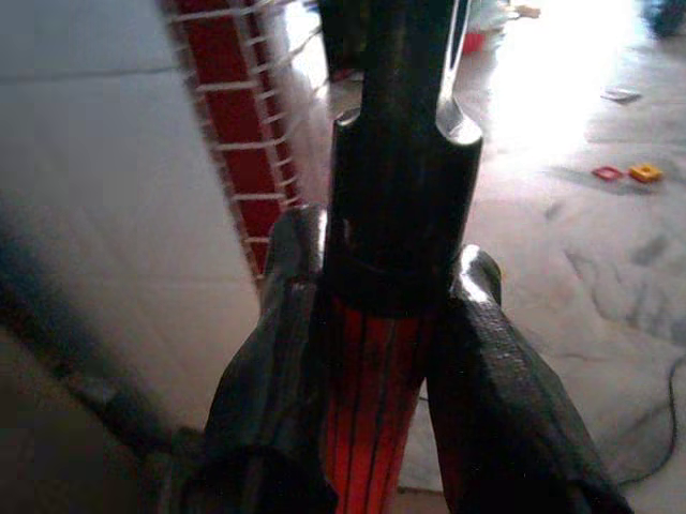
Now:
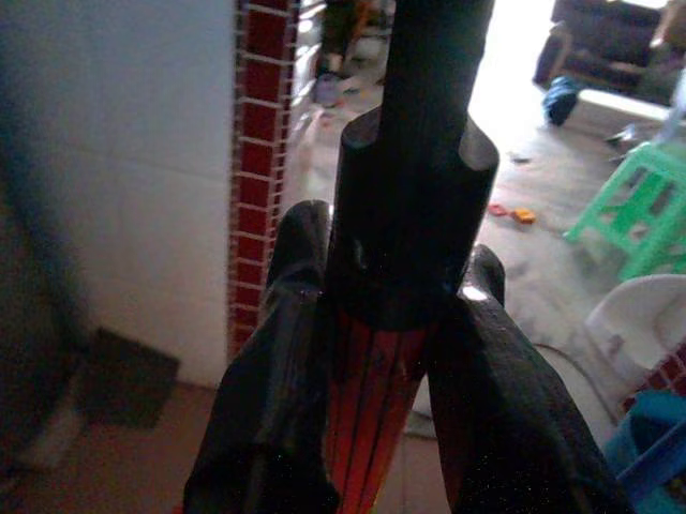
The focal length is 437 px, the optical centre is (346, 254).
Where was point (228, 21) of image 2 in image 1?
[186, 111]
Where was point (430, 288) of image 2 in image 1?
on the gripper
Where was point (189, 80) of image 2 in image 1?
[169, 188]
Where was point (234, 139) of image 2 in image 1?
[241, 241]
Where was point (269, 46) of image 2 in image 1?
[243, 128]
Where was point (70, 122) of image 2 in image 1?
[75, 253]
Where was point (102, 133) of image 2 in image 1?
[108, 257]
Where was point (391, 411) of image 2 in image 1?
on the gripper
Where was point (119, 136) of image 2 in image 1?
[125, 258]
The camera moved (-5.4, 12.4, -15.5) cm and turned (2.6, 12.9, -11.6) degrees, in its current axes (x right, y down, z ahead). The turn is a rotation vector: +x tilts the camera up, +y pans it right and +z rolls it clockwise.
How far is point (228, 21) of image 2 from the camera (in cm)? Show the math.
Same point in image 1: (186, 111)
Lens distortion: small
Corrected for the turn = (186, 111) rotated by (-2.6, -12.9, 11.6) degrees = (102, 76)
Shift in x = 102 - 228 = -126 px
Pixels from centre = 102 - 346 = -244 px
Depth = (focal length * move right - pixels from centre * move ahead) / shift = (437 * (-5.4) - (-244) * (-15.5)) / (-126) = (-2359.8 - 3782) / (-126) = -6141.8 / (-126) = 48.7 cm
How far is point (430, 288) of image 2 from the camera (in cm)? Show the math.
Same point in image 1: it moves with the camera, so can't triangulate
Depth: about 6.9 cm
